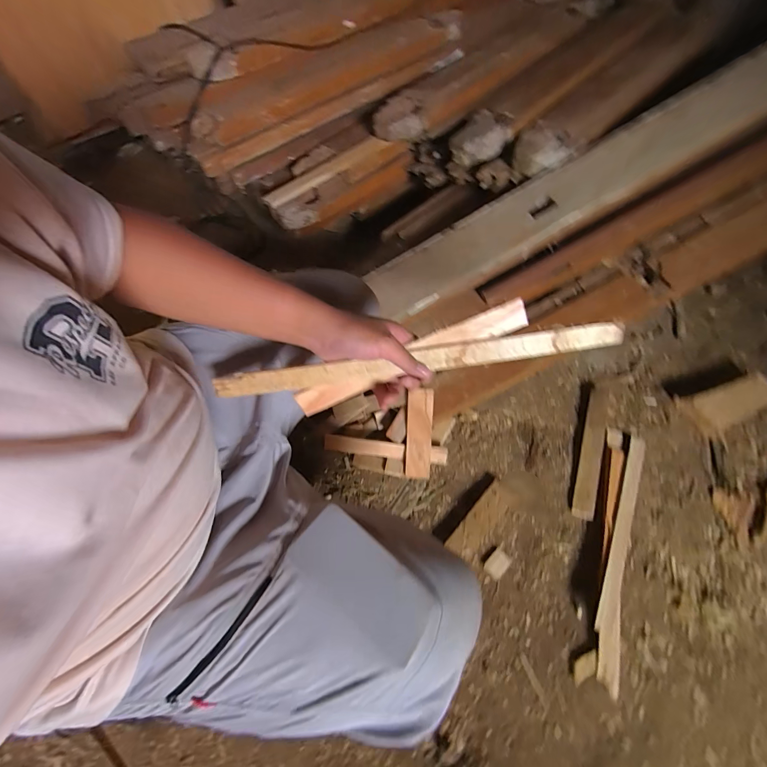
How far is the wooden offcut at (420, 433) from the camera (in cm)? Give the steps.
Edge pixels: (420, 388), (417, 479)
True size ≈ 19.9 cm
Apparent size = √((420 - 417)² + (479 - 388)²) = 91 px
Focal length ≈ 360 px
Depth = focal length · true size / apparent size = 360 · 19.9 / 91 = 78.7 cm
